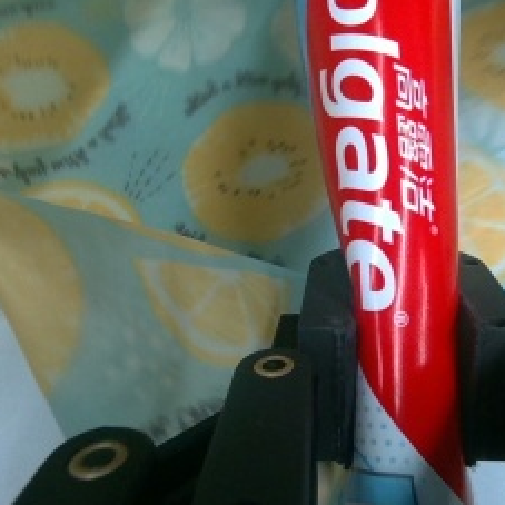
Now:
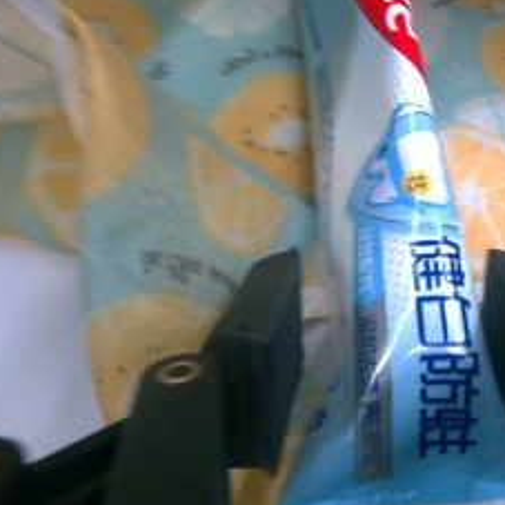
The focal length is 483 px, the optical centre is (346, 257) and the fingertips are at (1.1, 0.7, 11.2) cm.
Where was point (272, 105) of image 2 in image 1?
[242, 141]
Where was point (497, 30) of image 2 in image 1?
[463, 20]
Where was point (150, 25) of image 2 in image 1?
[100, 60]
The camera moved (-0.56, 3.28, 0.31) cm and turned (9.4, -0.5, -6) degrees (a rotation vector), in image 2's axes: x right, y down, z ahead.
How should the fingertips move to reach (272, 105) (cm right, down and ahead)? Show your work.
Match in image 1: (242, 141)
Lens distortion: small
With the camera's turn undone = (242, 141) rotated by (-9.4, 0.5, 6) degrees = (257, 213)
Parallax in y = 213 − 105 = 108 px
Pixels from centre = 213 − 257 = -44 px
Depth = (focal length × move down − pixels from centre × move ahead) / parallax = (483 × 3.28 − (-44) × 0.31) / 108 = (1584.24 − (-13.64)) / 108 = 1597.88 / 108 = 14.8 cm
Right of the camera = (x − centre x) × depth / focal length = (272 − 346) × 14.8 / 483 = -2.3 cm
Down from the camera = (y − centre y) × depth / focal length = (105 − 257) × 14.8 / 483 = -4.7 cm
From the fingertips = (right, down, depth) − fingertips = (-2.3, -4.7, 14.8) − (1.1, 0.7, 11.2) = (-3.4, -5.4, 3.6) cm
If I closed now, would that point be between the fingertips? no
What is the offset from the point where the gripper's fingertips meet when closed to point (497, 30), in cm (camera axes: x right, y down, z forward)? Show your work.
Match in image 1: (463, 20)
Lens distortion: small
With the camera's turn undone = (463, 20) rotated by (-9.4, 0.5, 6) degrees = (479, 124)
Parallax in y = 124 − 30 = 94 px
Pixels from centre = 124 − 257 = -133 px
Depth = (focal length × move down − pixels from centre × move ahead) / parallax = (483 × 3.28 − (-133) × 0.31) / 94 = (1584.24 − (-41.23)) / 94 = 1625.47 / 94 = 17.3 cm
Right of the camera = (x − centre x) × depth / focal length = (497 − 346) × 17.3 / 483 = 5.4 cm
Down from the camera = (y − centre y) × depth / focal length = (30 − 257) × 17.3 / 483 = -8.1 cm
From the fingertips = (right, down, depth) − fingertips = (5.4, -8.1, 17.3) − (1.1, 0.7, 11.2) = (4.3, -8.8, 6.1) cm
If I closed now, would that point be between the fingertips? no
